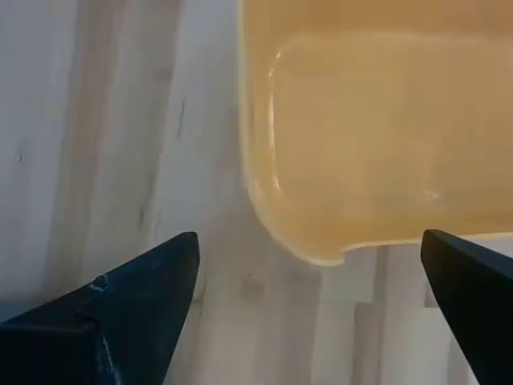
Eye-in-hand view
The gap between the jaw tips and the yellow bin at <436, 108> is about 0.226 m.
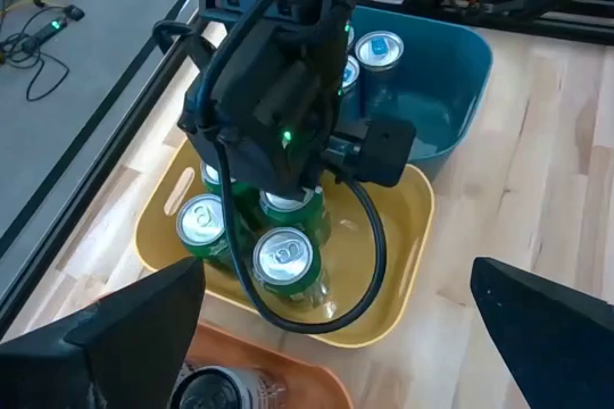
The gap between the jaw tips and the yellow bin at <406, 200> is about 0.304 m.
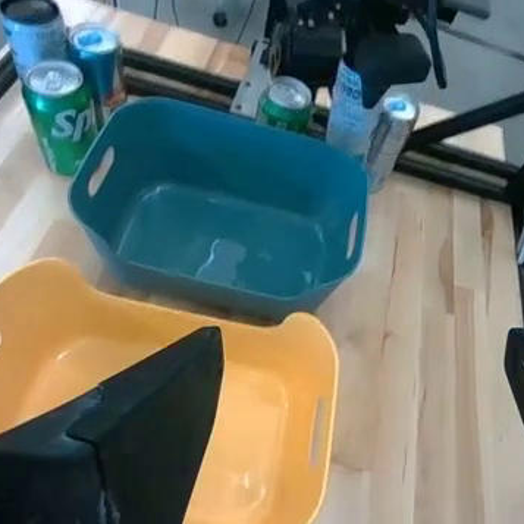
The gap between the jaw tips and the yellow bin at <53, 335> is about 0.423 m.
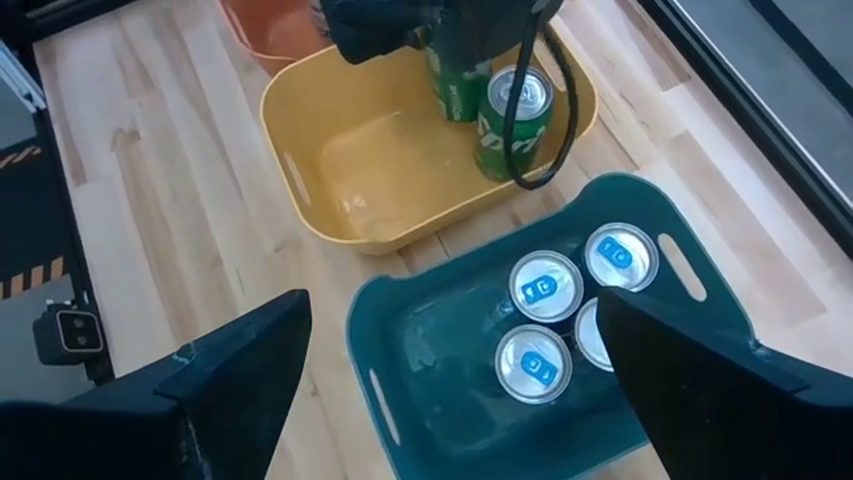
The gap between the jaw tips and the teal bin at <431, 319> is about 0.332 m.
